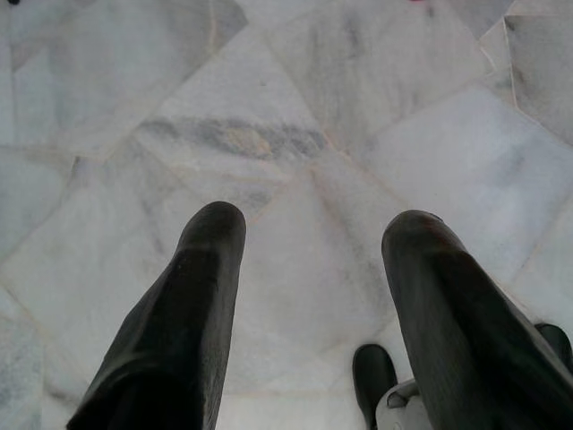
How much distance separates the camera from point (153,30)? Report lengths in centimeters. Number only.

83.5

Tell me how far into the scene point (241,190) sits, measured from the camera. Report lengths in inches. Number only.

27.8

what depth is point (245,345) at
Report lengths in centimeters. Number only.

64.3

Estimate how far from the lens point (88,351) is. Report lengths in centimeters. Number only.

66.9

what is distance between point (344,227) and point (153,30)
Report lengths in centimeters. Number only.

63.1

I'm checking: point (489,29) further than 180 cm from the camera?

no

